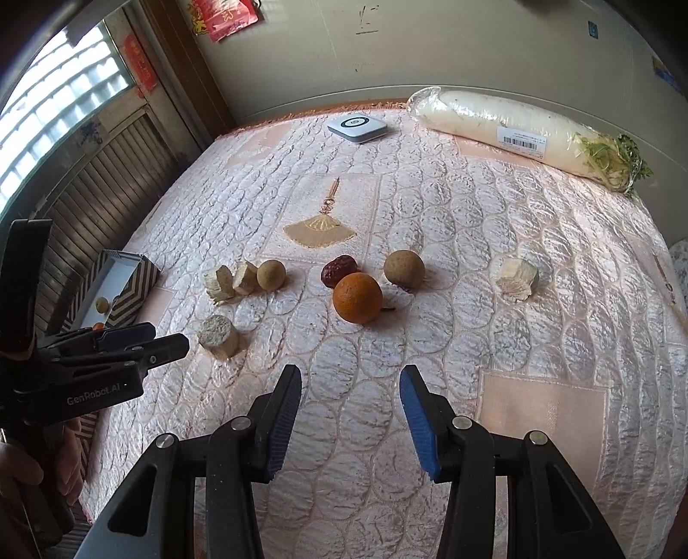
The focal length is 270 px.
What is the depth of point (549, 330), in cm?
14.3
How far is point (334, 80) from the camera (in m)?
0.492
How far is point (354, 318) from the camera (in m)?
0.166
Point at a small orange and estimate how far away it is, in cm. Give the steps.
Pixel: (357, 296)
Opposite edges: (346, 275), (368, 321)
Size in the image = sqrt((368 - 346)**2 + (321 - 275)**2) = 51 px
Physical size ~ 3.2 cm
Depth = focal length * physical size / size in the image = 270 * 3.2 / 51 = 16.9 cm
